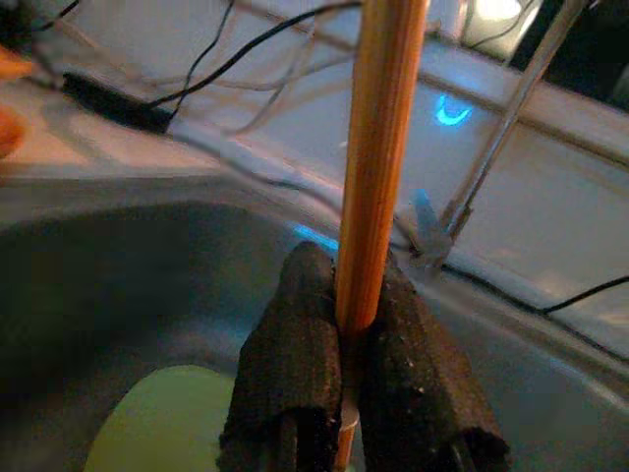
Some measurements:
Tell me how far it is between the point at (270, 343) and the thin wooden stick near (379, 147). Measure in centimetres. approx 3.5 cm
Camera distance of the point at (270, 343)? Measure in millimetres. Its depth is about 63 mm.
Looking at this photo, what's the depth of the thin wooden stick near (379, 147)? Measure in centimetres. Roughly 5.9 cm.
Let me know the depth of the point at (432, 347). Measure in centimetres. About 6.3 cm from the camera.
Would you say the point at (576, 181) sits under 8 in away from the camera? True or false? False
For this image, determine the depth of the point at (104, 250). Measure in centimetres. Estimated at 28.1 cm.
